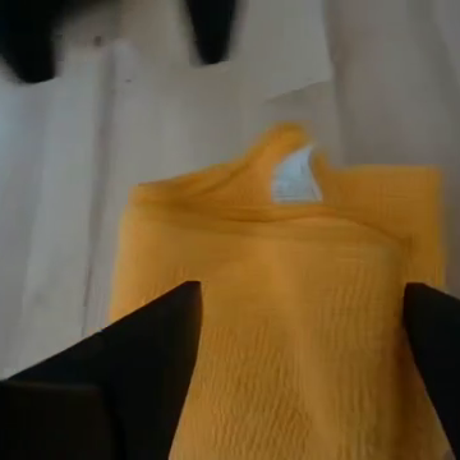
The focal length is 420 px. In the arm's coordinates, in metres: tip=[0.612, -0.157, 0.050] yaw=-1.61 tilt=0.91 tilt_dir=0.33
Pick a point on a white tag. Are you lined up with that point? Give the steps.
White tag: pixel (294, 183)
Spot straight below the gripper: (326, 317)
Error right in the image ≈ -0.007 m
Error up in the image ≈ 0.046 m
Image right, in the arm's axes = (cos(yaw), sin(yaw)) = (cos(-1.61), sin(-1.61)) = (-0.039, -0.999)
Image up, in the arm's axes = (-sin(yaw), cos(yaw)) = (0.999, -0.039)
Move = error right · image right + error up · image up = -0.007 · (-0.039, -0.999) + 0.046 · (0.999, -0.039) = (0.046, 0.005) m
Target = tip + move = (0.612, -0.157) + (0.046, 0.005) = (0.658, -0.152) m
Distance to move = √(0.046² + 0.005²) = 0.046 m
Lined up (within 0.02 m)? 0.046 ≥ 0.02, so no
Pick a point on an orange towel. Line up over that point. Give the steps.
Orange towel: pixel (303, 238)
Spot straight below the gripper: (326, 317)
Error right in the image ≈ -0.005 m
Error up in the image ≈ 0.026 m
Image right, in the arm's axes = (cos(yaw), sin(yaw)) = (cos(-1.61), sin(-1.61)) = (-0.039, -0.999)
Image up, in the arm's axes = (-sin(yaw), cos(yaw)) = (0.999, -0.039)
Move = error right · image right + error up · image up = -0.005 · (-0.039, -0.999) + 0.026 · (0.999, -0.039) = (0.026, 0.004) m
Target = tip + move = (0.612, -0.157) + (0.026, 0.004) = (0.638, -0.153) m
Distance to move = √(0.026² + 0.004²) = 0.026 m
Lined up before moving (within 0.02 m)? 0.026 ≥ 0.02, so no
